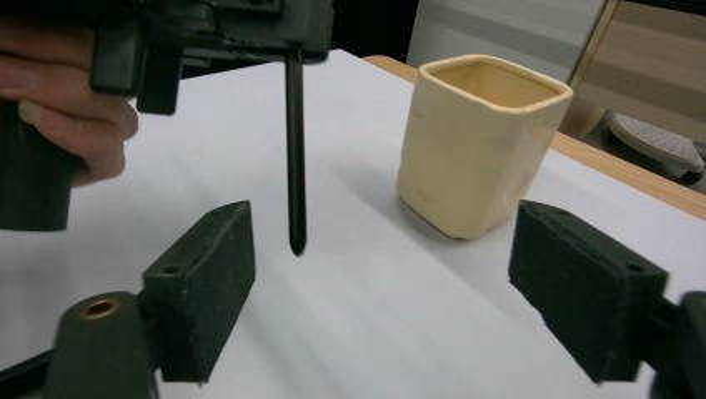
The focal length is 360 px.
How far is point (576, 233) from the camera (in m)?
0.08
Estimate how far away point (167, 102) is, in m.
0.17
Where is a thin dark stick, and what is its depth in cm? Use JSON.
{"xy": [295, 73], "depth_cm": 14.9}
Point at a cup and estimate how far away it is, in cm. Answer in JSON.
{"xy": [488, 105], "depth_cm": 20.4}
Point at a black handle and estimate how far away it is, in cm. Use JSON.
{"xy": [37, 167], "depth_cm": 14.8}
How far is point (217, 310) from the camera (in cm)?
7.5
